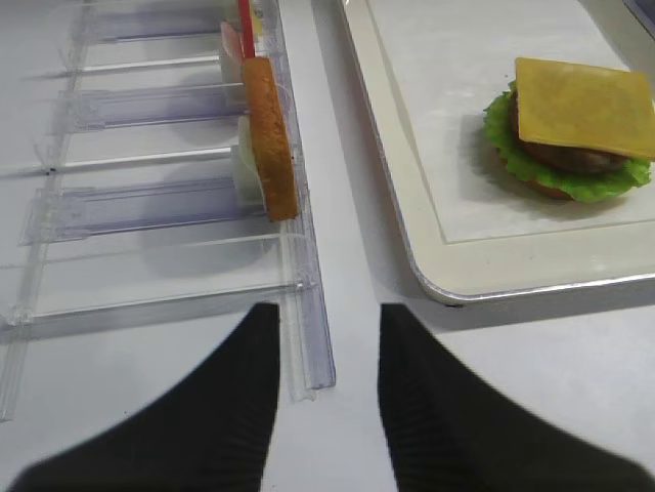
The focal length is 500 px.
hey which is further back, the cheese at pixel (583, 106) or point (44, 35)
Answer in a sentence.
It's point (44, 35).
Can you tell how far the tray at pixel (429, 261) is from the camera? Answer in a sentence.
It's 323 millimeters away.
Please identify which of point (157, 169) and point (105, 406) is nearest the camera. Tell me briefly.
Point (105, 406), by the look of it.
